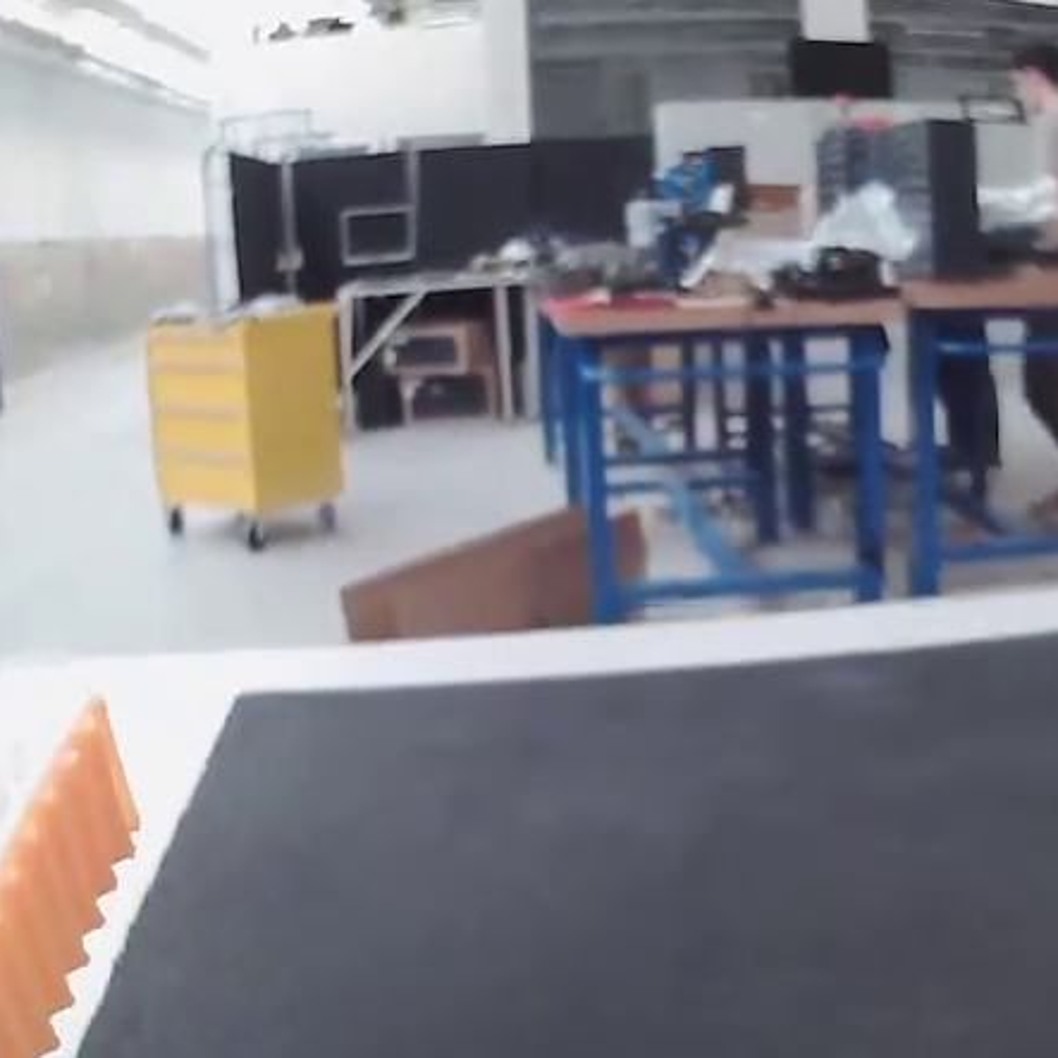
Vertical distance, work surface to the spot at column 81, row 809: 27.9cm
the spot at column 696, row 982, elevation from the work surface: 0.0cm
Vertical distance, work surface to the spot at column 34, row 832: 28.2cm
